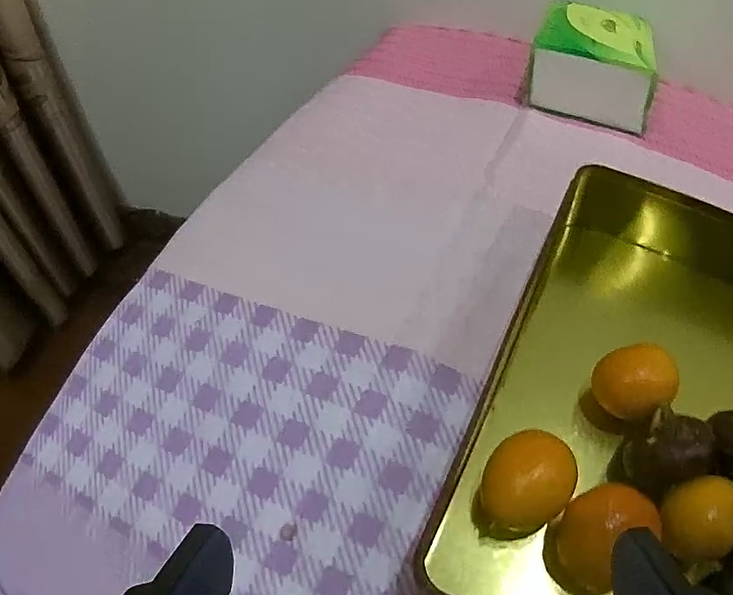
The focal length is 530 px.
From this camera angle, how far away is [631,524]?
0.159 meters

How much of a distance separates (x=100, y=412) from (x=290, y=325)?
0.361ft

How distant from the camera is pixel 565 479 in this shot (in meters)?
0.179

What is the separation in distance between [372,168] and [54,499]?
274mm

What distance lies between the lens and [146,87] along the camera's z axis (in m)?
0.766

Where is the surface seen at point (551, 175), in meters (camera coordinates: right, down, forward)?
(0.120, -0.084, 0.334)

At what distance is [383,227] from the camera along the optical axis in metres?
0.309

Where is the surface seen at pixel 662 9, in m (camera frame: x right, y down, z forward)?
(0.257, -0.279, 0.384)

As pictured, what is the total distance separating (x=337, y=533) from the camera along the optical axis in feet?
0.657

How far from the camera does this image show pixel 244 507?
211 millimetres

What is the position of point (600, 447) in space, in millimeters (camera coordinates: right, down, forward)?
(103, 64, 211)

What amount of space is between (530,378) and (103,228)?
3.328ft

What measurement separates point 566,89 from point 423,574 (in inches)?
14.09

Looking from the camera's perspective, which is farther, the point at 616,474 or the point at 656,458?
the point at 616,474

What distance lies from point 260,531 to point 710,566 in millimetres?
189

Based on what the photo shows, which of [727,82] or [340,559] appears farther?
[727,82]

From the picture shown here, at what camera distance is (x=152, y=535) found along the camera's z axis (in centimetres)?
20.4

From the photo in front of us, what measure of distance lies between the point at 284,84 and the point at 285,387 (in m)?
0.532

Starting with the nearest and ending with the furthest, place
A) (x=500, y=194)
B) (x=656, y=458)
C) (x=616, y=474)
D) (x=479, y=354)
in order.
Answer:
(x=656, y=458), (x=616, y=474), (x=479, y=354), (x=500, y=194)

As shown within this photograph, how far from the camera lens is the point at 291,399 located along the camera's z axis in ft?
0.792

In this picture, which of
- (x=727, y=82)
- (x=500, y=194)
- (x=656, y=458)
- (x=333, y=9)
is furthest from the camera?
(x=333, y=9)

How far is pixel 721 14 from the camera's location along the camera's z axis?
35.4 centimetres

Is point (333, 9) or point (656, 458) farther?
point (333, 9)
